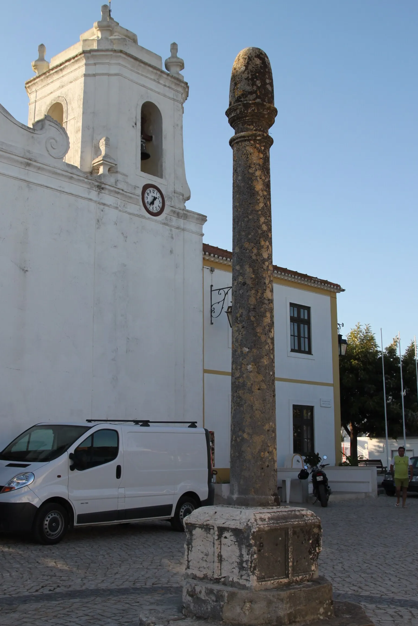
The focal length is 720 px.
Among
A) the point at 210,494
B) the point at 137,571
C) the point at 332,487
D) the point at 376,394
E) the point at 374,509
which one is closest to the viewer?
the point at 137,571

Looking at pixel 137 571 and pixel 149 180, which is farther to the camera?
pixel 149 180

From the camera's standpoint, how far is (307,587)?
4.65m

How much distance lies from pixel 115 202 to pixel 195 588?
45.8 ft

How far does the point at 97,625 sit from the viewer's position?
5.88 meters

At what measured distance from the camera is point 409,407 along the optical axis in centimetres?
3510

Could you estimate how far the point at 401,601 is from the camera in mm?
7110

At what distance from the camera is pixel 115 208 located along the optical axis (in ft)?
57.9

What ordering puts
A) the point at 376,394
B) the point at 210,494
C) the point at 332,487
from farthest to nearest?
the point at 376,394, the point at 332,487, the point at 210,494

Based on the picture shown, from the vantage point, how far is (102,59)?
18.5 metres

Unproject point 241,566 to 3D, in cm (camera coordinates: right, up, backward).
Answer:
(20, -161, -454)

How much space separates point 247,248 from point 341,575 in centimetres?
489

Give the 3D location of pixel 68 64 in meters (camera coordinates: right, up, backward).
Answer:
(-3.74, 6.63, -18.91)

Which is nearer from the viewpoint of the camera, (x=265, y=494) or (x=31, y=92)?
(x=265, y=494)

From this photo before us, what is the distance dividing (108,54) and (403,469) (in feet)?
42.7

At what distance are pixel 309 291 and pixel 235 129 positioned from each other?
63.7 ft

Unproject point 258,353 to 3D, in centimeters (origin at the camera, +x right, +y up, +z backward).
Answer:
(36, -29, -516)

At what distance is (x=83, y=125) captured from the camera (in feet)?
59.5

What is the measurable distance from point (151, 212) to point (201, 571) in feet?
47.8

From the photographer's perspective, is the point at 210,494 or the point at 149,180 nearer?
the point at 210,494

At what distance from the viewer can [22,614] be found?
6.26 m

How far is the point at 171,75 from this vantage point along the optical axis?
65.1 feet

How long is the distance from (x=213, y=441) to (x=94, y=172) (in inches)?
296
